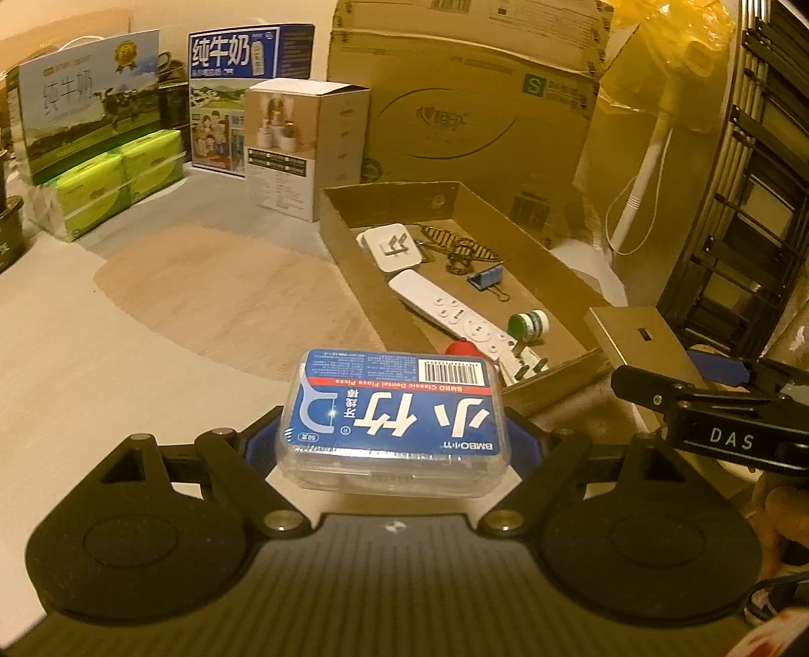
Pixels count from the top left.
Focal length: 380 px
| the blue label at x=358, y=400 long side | 7 cm |
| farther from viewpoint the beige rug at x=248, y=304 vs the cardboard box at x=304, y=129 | The cardboard box |
